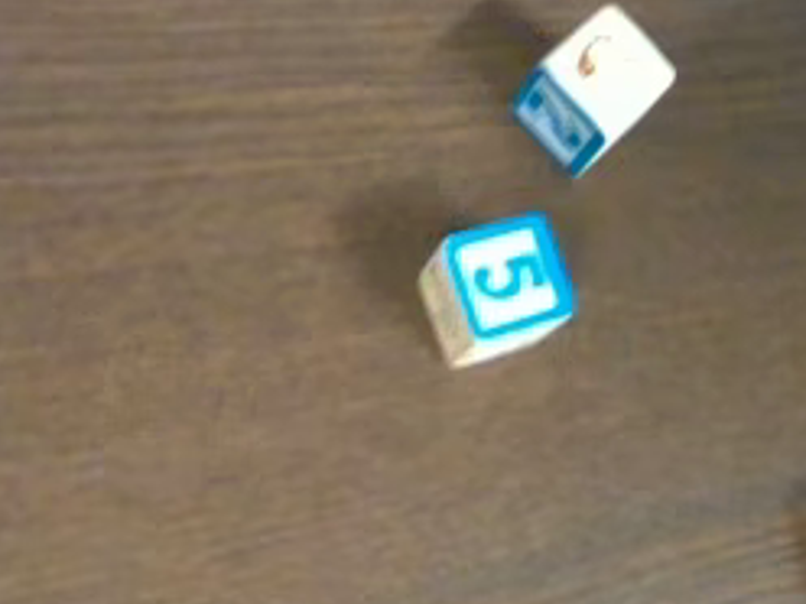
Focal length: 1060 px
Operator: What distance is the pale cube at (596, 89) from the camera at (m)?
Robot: Around 0.299 meters.
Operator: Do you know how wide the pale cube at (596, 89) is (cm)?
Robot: Around 4.3 centimeters.
